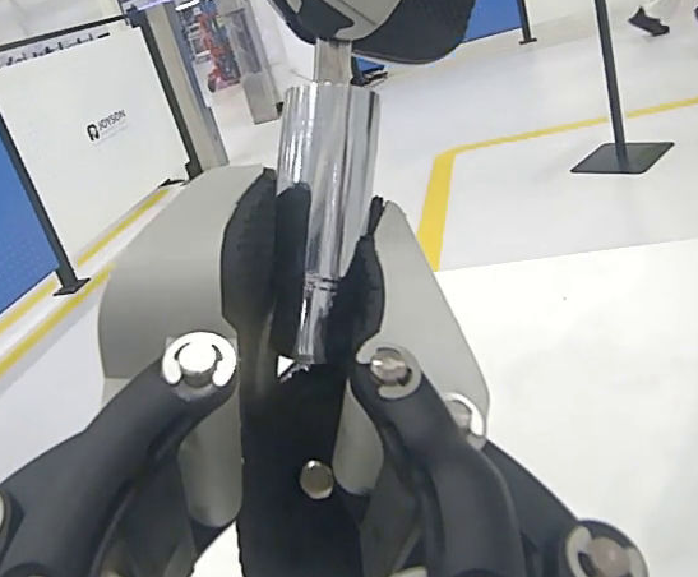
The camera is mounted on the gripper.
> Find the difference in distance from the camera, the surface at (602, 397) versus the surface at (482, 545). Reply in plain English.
The surface at (602, 397) sits deeper in the scene than the surface at (482, 545), by 0.42 metres.
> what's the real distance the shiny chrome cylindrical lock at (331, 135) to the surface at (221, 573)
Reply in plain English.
The segment joining the shiny chrome cylindrical lock at (331, 135) and the surface at (221, 573) has a length of 0.38 metres.
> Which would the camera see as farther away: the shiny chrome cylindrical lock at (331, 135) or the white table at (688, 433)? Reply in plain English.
Comparing the shiny chrome cylindrical lock at (331, 135) with the white table at (688, 433), the object at greater depth is the white table.
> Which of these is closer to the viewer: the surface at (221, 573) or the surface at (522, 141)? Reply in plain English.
Comparing the surface at (221, 573) with the surface at (522, 141), the nearer to the camera is the surface at (221, 573).
